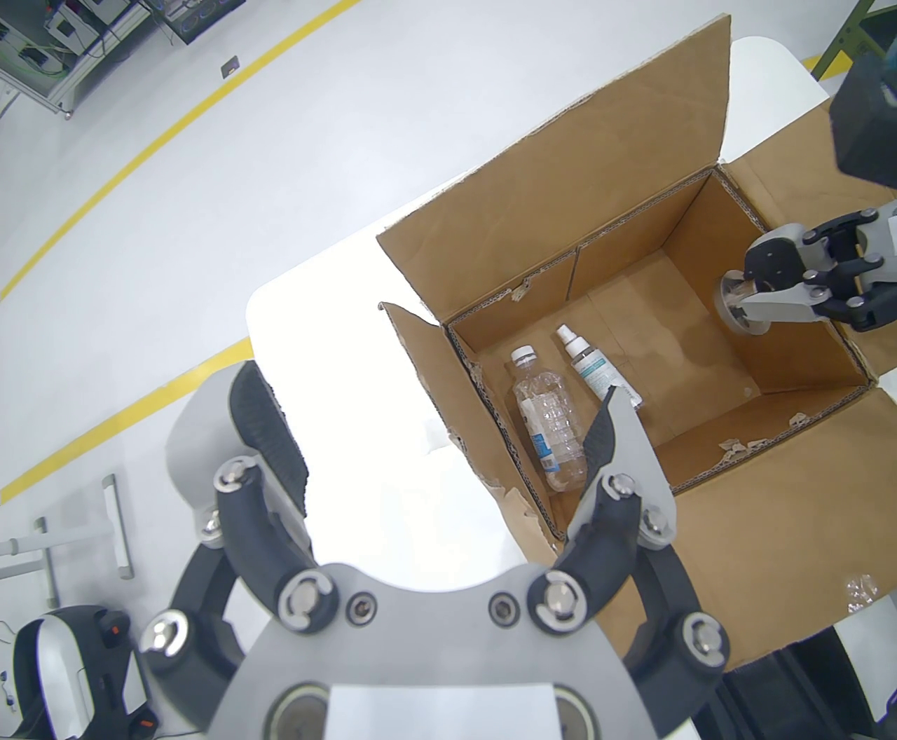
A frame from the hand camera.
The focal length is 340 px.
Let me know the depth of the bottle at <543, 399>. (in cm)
approximately 41.6 centimeters

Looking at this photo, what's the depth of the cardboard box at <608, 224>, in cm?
approximately 32.1 centimeters

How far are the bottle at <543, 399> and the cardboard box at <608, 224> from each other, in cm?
approximately 20.5 centimeters

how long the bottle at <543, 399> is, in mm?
approximately 186 millimeters

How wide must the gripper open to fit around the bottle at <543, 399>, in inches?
approximately 2.5 inches

